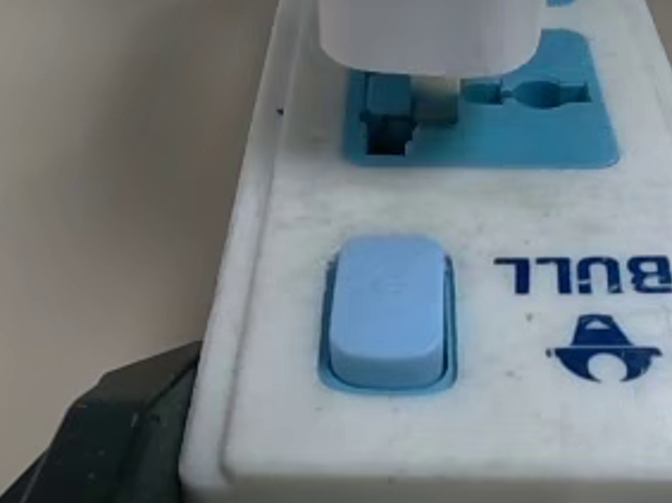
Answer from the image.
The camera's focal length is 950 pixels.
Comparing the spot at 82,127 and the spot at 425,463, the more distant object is the spot at 82,127.
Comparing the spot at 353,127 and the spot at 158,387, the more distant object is the spot at 353,127.
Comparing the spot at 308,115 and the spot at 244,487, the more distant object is the spot at 308,115.
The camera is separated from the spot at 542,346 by 8.7 centimetres.
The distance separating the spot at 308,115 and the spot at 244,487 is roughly 5.6 centimetres.
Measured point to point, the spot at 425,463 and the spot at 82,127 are 11.7 centimetres apart.
